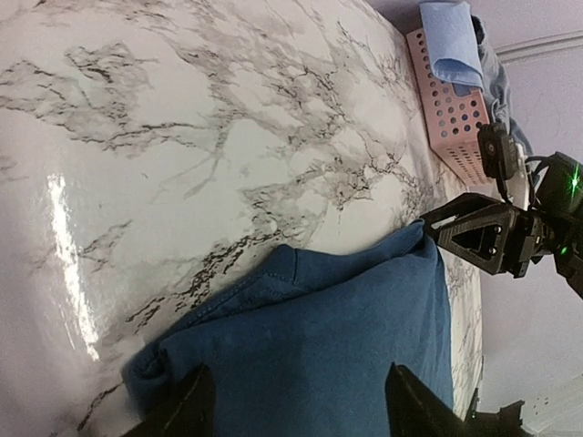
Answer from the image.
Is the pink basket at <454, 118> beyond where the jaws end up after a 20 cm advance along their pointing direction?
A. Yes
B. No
A. Yes
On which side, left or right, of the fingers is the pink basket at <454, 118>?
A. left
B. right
B. right
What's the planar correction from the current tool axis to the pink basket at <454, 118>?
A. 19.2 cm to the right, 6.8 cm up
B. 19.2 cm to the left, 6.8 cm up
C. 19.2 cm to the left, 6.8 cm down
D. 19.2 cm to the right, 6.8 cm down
A. 19.2 cm to the right, 6.8 cm up
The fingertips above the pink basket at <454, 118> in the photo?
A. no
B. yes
A. no
